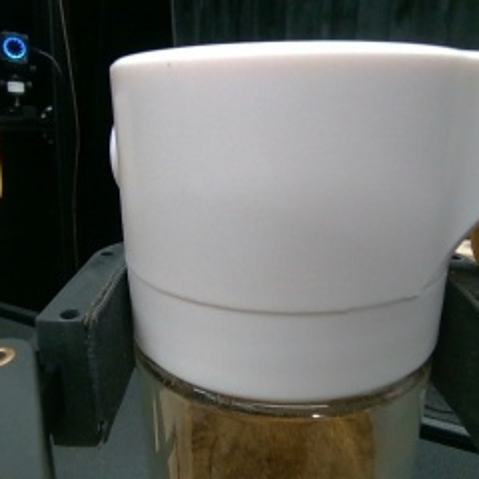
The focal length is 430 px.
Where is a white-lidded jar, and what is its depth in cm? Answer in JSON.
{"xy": [314, 230], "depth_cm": 5.7}
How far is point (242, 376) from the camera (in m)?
0.07
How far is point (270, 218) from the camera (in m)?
0.06
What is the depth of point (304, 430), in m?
0.07
